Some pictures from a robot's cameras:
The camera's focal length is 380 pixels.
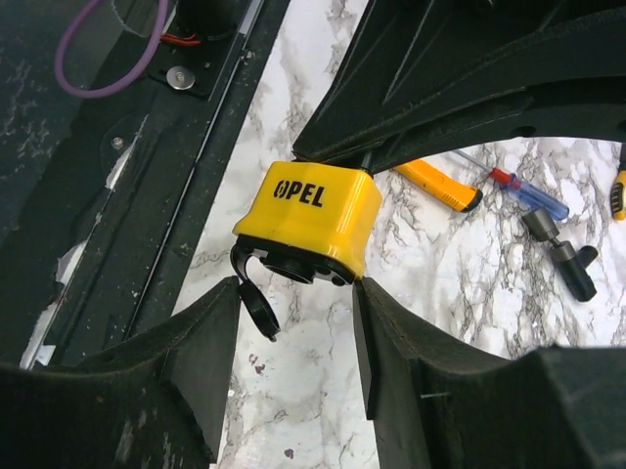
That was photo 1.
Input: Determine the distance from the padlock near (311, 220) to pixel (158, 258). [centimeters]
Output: 28.5
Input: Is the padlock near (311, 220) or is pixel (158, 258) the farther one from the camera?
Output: pixel (158, 258)
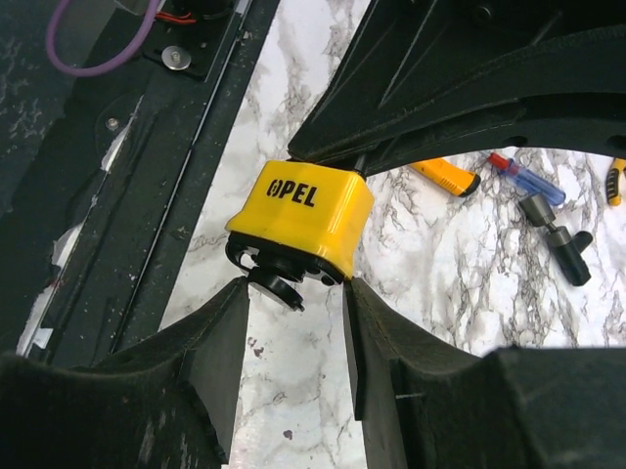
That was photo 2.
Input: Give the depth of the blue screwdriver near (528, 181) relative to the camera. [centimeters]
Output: 49.7
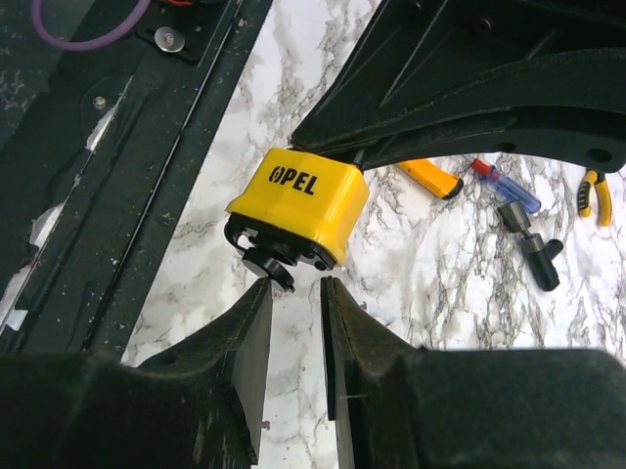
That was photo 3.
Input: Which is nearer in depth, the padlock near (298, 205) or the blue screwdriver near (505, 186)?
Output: padlock
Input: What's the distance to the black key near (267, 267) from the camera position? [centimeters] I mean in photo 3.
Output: 14.4
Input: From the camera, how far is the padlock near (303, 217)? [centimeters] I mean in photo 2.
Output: 13.0
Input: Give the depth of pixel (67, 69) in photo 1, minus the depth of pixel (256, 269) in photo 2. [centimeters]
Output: 25.3
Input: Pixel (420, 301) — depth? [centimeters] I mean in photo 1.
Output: 42.5
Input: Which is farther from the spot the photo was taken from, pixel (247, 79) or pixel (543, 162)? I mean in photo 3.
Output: pixel (543, 162)
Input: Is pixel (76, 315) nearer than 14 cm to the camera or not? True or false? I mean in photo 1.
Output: False
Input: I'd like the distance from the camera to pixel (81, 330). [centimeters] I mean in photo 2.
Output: 32.7
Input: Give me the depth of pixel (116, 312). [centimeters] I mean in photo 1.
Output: 34.4
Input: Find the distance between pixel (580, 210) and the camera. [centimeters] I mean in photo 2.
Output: 52.9
